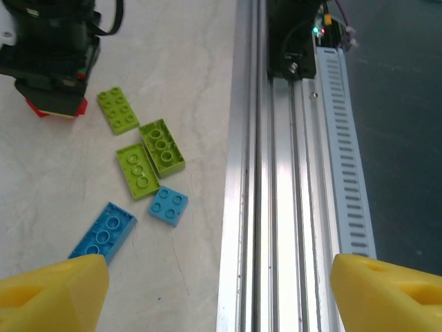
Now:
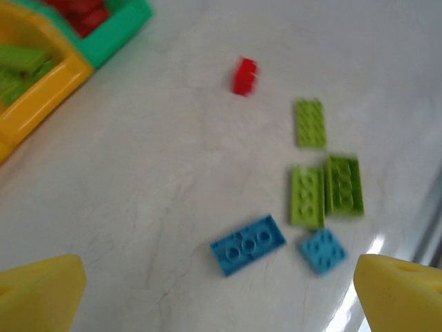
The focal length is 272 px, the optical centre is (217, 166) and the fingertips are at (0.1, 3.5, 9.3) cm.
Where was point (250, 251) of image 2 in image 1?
[107, 240]
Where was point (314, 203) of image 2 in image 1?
[147, 172]
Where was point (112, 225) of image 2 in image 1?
out of view
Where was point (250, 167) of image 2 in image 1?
[82, 172]
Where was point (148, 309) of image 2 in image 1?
out of view
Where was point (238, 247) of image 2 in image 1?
[94, 243]
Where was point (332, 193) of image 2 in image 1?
[156, 157]
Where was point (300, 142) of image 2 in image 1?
[115, 129]
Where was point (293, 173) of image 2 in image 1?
[120, 158]
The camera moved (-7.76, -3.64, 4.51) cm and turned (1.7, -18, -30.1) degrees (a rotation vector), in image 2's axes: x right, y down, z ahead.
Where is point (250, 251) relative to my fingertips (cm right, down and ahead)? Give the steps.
In image 1: (107, 240)
Lens distortion: small
With the camera's turn undone = (107, 240) rotated by (-1.7, 18, 30.1) degrees = (172, 202)
Parallax in x = 172 - 250 = -78 px
Pixels from centre = 172 - 217 = -45 px
Depth = (focal length * move right - pixels from centre * move ahead) / parallax = (272 * (-7.76) - (-45) * 4.51) / (-78) = (-2110.72 - (-202.95)) / (-78) = -1907.77 / (-78) = 24.5 cm
Right of the camera = (x - centre x) * depth / focal length = (250 - 217) * 24.5 / 272 = 3.0 cm
Down from the camera = (y - centre y) * depth / focal length = (251 - 166) * 24.5 / 272 = 7.7 cm
Offset = (right, down, depth) - fingertips = (3.0, 7.7, 24.5) - (0.1, 3.5, 9.3) = (2.9, 4.2, 15.2) cm
Between the fingers? no
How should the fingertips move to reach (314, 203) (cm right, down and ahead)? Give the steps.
In image 1: (147, 172)
Lens distortion: small
With the camera's turn undone = (147, 172) rotated by (-1.7, 18, 30.1) degrees = (234, 166)
Parallax in x = 234 - 314 = -80 px
Pixels from centre = 234 - 217 = 17 px
Depth = (focal length * move right - pixels from centre * move ahead) / parallax = (272 * (-7.76) - 17 * 4.51) / (-80) = (-2110.72 - 76.67) / (-80) = -2187.39 / (-80) = 27.3 cm
Right of the camera = (x - centre x) * depth / focal length = (314 - 217) * 27.3 / 272 = 9.7 cm
Down from the camera = (y - centre y) * depth / focal length = (203 - 166) * 27.3 / 272 = 3.7 cm
Offset = (right, down, depth) - fingertips = (9.7, 3.7, 27.3) - (0.1, 3.5, 9.3) = (9.6, 0.2, 18.0) cm
Between the fingers? no
